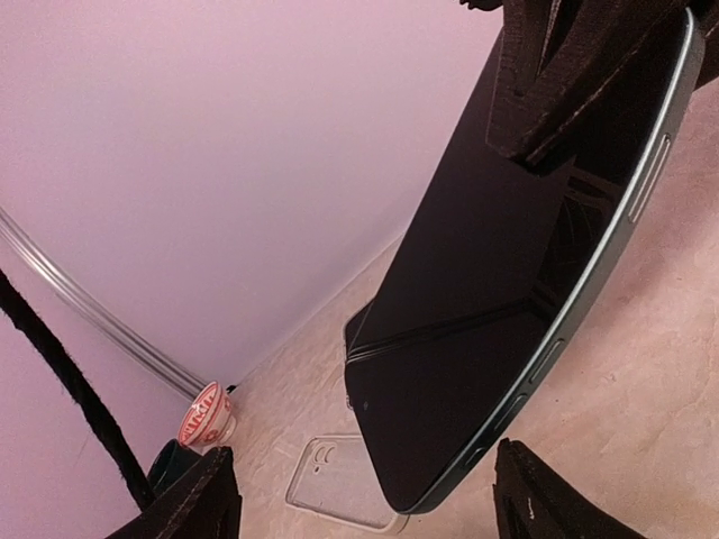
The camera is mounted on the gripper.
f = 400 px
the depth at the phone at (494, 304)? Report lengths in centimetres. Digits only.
8.5
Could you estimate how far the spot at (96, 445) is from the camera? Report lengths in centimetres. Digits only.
47.7
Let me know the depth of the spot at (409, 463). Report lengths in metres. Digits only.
0.095
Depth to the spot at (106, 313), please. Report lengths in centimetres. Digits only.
65.3
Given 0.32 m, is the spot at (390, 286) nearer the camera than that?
Yes
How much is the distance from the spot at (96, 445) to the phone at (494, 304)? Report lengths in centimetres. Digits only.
64.4
